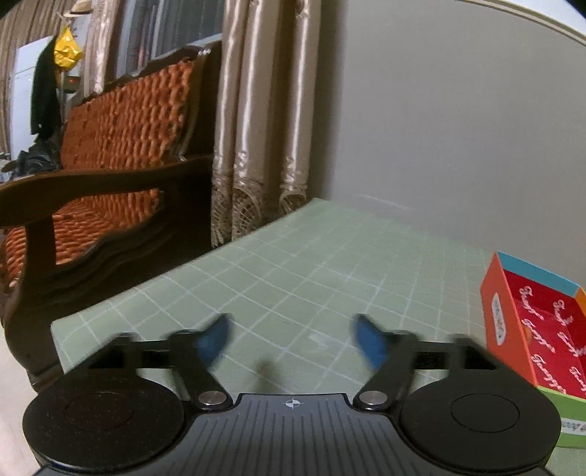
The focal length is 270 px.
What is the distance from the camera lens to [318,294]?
0.876ft

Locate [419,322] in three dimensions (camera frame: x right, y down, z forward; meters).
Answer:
(0.123, 0.080, 0.235)

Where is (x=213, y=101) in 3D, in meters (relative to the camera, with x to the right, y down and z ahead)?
(-0.190, -0.332, 0.583)

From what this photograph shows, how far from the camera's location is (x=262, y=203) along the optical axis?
57.8 cm

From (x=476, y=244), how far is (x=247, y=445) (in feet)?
1.921

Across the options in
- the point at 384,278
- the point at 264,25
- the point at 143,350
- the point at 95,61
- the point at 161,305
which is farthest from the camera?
the point at 95,61

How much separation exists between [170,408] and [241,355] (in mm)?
141

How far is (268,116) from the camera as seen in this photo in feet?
1.735

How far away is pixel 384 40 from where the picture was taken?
17.72 inches

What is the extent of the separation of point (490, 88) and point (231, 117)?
1.739 feet

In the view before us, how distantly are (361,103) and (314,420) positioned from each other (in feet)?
1.971

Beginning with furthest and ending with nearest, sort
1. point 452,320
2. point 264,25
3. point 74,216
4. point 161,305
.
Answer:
point 74,216 > point 264,25 > point 452,320 > point 161,305

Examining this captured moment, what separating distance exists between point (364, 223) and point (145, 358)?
437 millimetres

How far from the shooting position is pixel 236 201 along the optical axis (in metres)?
0.560

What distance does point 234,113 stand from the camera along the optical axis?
51.1cm

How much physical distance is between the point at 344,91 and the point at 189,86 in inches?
14.98

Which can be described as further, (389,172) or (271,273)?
(389,172)

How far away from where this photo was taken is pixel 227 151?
21.13 inches

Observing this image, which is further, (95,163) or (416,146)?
(95,163)

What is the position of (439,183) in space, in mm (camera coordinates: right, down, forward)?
(296, -114, 493)

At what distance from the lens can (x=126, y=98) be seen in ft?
2.515

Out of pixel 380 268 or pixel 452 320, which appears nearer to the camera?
pixel 452 320

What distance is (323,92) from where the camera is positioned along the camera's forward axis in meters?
0.566
